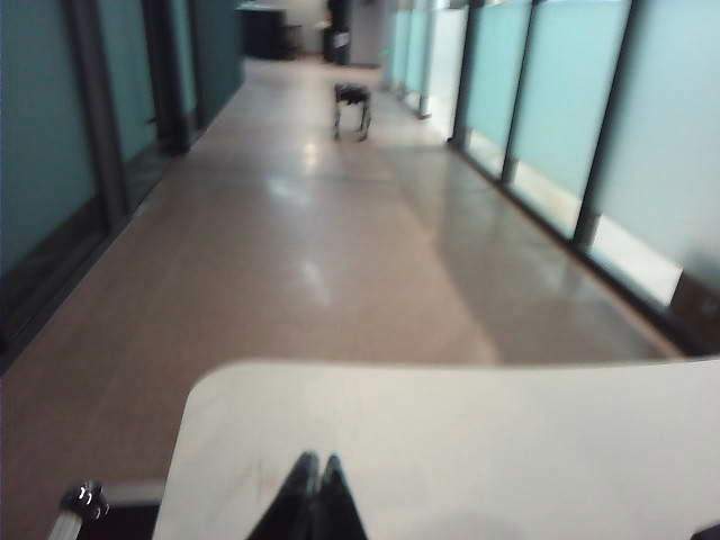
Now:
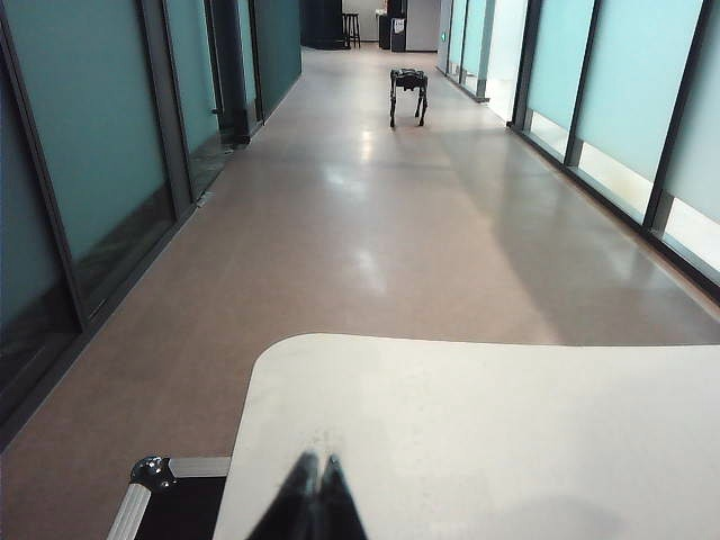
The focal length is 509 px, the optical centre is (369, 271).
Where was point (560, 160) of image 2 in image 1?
[497, 177]
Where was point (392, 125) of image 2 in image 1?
[336, 138]
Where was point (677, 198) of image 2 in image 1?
[604, 214]
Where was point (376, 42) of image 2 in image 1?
[320, 53]
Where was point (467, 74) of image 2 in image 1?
[409, 91]
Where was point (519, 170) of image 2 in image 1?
[457, 186]
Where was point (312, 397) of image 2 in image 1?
[249, 422]
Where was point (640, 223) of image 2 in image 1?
[570, 238]
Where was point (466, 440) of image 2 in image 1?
[396, 458]
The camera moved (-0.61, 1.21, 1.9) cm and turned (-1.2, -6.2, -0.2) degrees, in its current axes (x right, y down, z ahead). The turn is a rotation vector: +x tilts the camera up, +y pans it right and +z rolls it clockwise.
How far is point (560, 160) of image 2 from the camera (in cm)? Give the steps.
Same point in image 1: (497, 177)
Lens distortion: small
Corrected for the turn = (497, 177) rotated by (1.2, 6.2, 0.2) degrees = (558, 163)
Shift in y = 163 - 160 = 3 px, too small to triangulate
Estimated depth ≈ 348.7 cm
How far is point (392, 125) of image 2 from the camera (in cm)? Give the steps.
Same point in image 1: (336, 138)
Lens distortion: small
Corrected for the turn = (336, 138) rotated by (1.2, 6.2, 0.2) degrees = (392, 127)
Shift in y = 127 - 125 = 2 px, too small to triangulate
Estimated depth ≈ 461.4 cm
